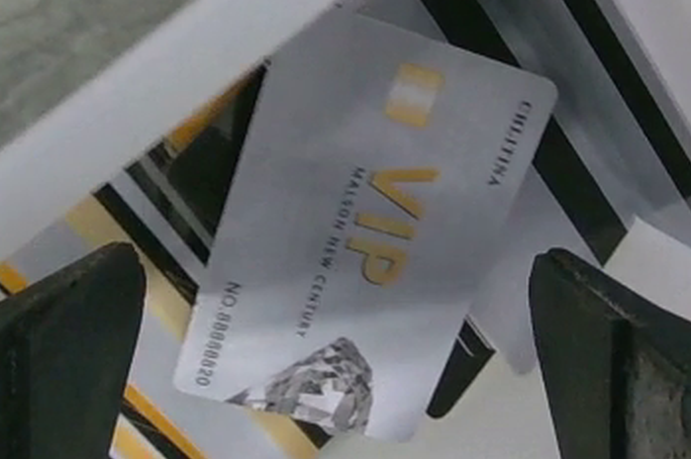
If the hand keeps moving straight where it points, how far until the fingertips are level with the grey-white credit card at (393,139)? roughly 2.0 cm
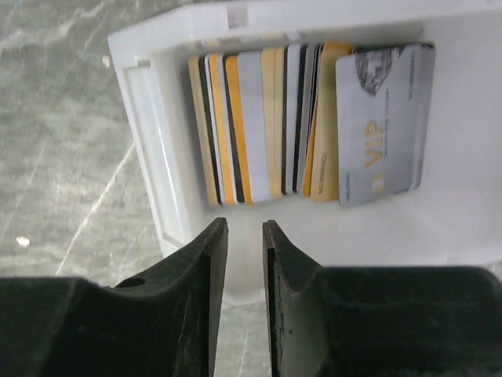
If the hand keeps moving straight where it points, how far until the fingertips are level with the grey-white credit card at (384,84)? roughly 6.7 cm
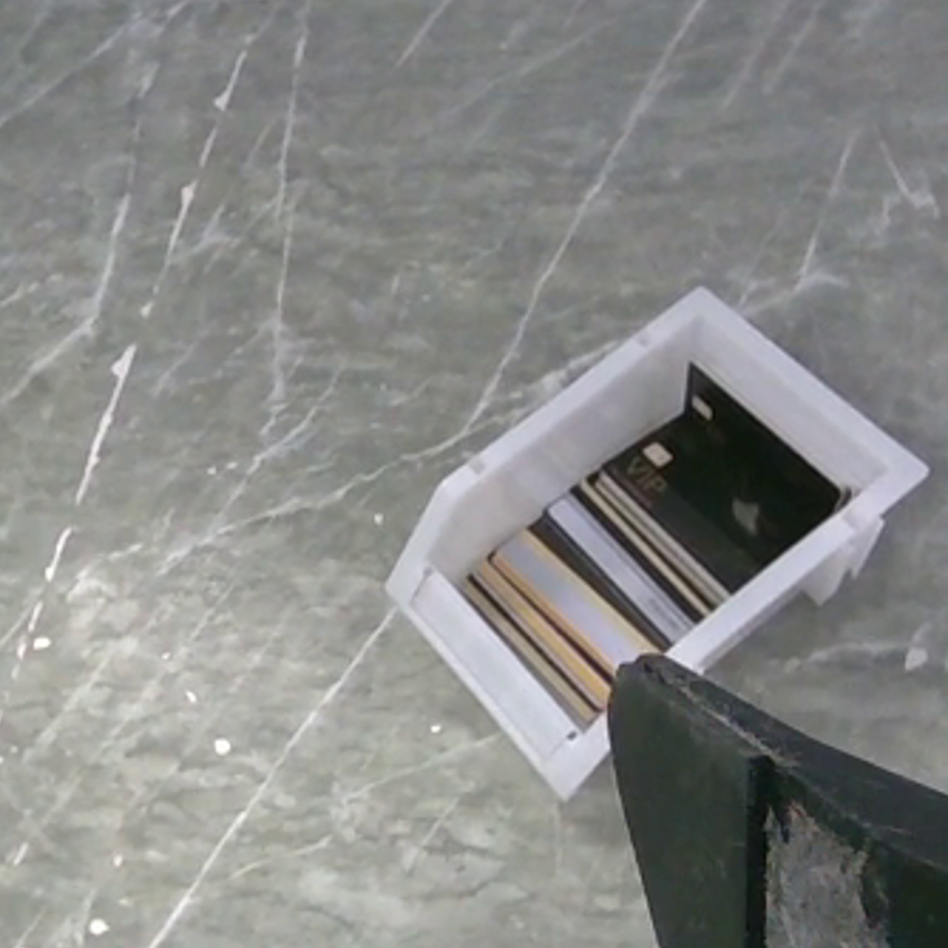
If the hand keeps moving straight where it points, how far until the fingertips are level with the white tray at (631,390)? roughly 27.2 cm
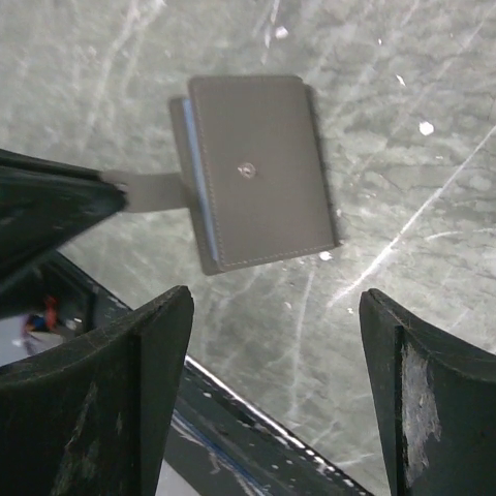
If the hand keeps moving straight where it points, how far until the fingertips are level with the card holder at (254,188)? roughly 8.3 cm
